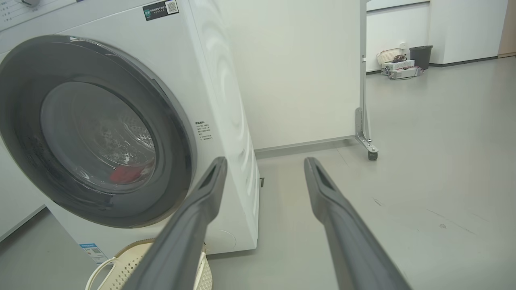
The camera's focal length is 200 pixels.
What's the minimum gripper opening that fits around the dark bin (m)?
roughly 0.24 m
